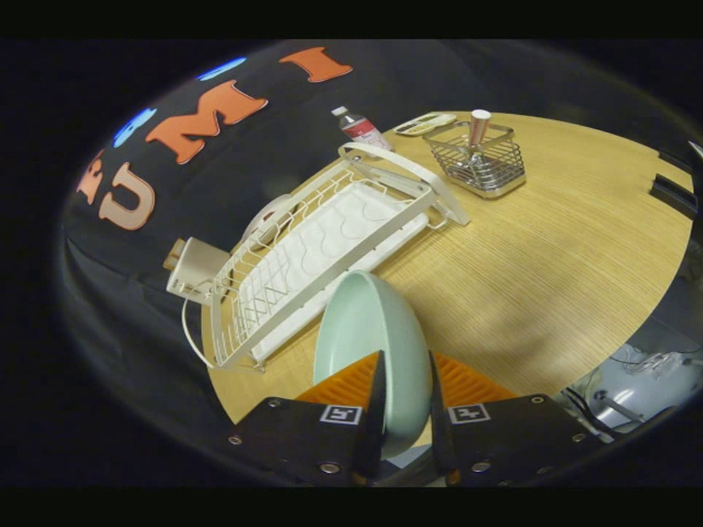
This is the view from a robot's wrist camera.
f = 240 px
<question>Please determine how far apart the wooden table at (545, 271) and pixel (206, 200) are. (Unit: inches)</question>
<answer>I'd say 33.6 in.</answer>
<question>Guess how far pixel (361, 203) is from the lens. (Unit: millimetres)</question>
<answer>The camera is 405 mm from pixel (361, 203).</answer>
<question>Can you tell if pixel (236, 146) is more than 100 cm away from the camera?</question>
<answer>no</answer>
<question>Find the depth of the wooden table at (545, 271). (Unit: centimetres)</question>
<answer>Estimated at 16.2 cm.</answer>
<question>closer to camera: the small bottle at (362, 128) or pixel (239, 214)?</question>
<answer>The small bottle at (362, 128) sits closer.</answer>
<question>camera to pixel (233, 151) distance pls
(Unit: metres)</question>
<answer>Somewhere near 0.583 m.</answer>
